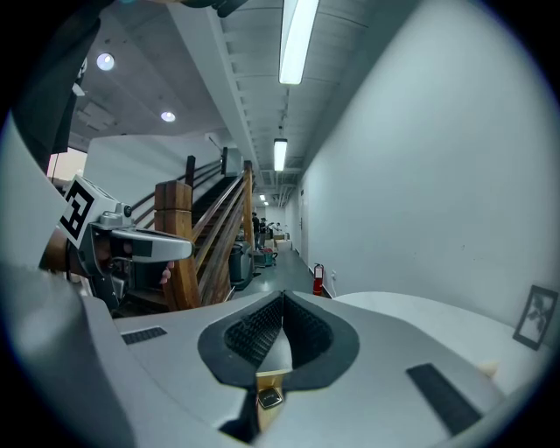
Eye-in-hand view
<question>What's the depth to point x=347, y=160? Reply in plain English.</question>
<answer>Point x=347, y=160 sits 1.15 m from the camera.</answer>
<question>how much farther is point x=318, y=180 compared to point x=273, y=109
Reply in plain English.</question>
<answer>Along the optical axis, point x=318, y=180 is offset behind point x=273, y=109 by 0.55 m.</answer>
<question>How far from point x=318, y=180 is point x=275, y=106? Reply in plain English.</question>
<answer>The direct distance between point x=275, y=106 and point x=318, y=180 works out to 1.29 m.</answer>
